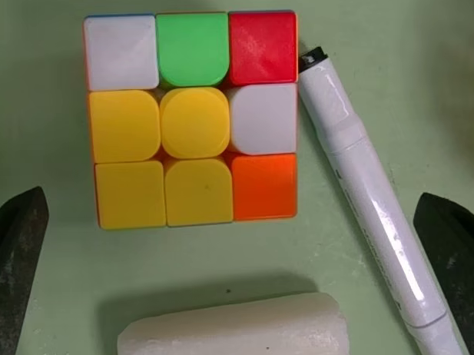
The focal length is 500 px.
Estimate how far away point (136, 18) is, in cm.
12.5
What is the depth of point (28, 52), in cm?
17.5
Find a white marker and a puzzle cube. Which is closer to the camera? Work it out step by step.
White marker: at (343, 138), depth ≈ 18.0 cm
Puzzle cube: at (193, 144), depth ≈ 13.2 cm
Compare the depths: 13.2 < 18.0
Closer: puzzle cube
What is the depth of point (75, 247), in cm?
19.1
